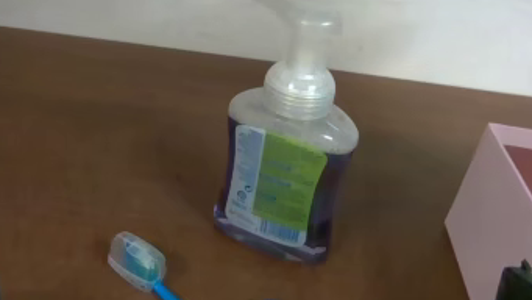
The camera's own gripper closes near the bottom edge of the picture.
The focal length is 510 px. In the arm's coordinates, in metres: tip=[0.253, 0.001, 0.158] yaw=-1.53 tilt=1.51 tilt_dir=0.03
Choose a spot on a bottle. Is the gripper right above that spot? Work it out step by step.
Bottle: at (294, 135)
Going straight down, the gripper lands: below the picture
Offset right in the picture ≈ 0.033 m
Offset up in the picture ≈ 0.183 m
Picture right, in the arm's axes = (cos(yaw), sin(yaw)) = (cos(-1.53), sin(-1.53)) = (0.041, -0.999)
Picture up, in the arm's axes = (-sin(yaw), cos(yaw)) = (0.999, 0.041)
Move = offset right * picture right + offset up * picture up = 0.033 * (0.041, -0.999) + 0.183 * (0.999, 0.041) = (0.184, -0.025) m
Goal = tip + move = (0.253, 0.001) + (0.184, -0.025) = (0.437, -0.024) m
Length of the move = sqrt(0.184^2 + (-0.025)^2) = 0.186 m
Lined up (within 0.02 m)? 0.186 >= 0.02, so no
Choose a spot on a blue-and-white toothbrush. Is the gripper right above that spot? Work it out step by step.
Blue-and-white toothbrush: at (138, 263)
Going straight down, the gripper lands: below the picture
Offset right in the picture ≈ -0.047 m
Offset up in the picture ≈ 0.152 m
Picture right, in the arm's axes = (cos(yaw), sin(yaw)) = (cos(-1.53), sin(-1.53)) = (0.041, -0.999)
Picture up, in the arm's axes = (-sin(yaw), cos(yaw)) = (0.999, 0.041)
Move = offset right * picture right + offset up * picture up = -0.047 * (0.041, -0.999) + 0.152 * (0.999, 0.041) = (0.150, 0.053) m
Goal = tip + move = (0.253, 0.001) + (0.150, 0.053) = (0.403, 0.054) m
Length of the move = sqrt(0.150^2 + 0.053^2) = 0.159 m
Lined up (within 0.02 m)? 0.159 >= 0.02, so no
